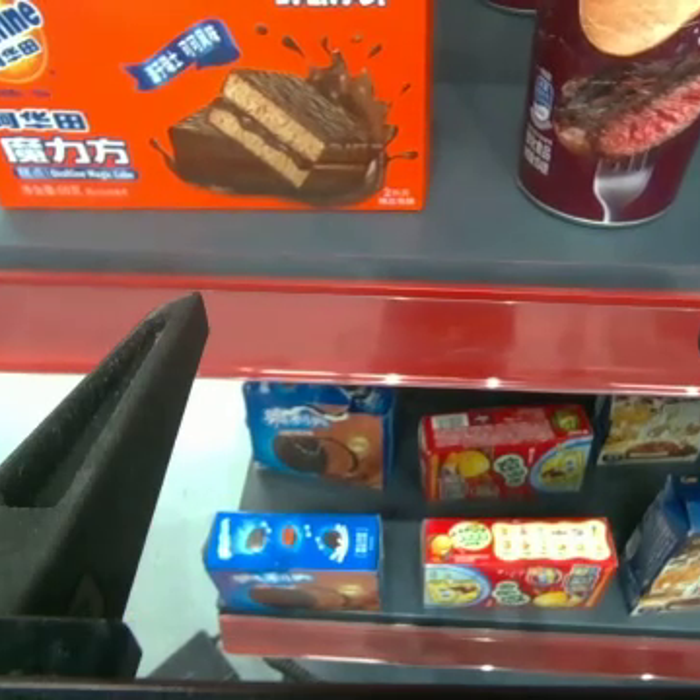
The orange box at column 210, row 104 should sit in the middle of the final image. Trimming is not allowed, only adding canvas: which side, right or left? left
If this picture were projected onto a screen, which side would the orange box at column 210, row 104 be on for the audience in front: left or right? left
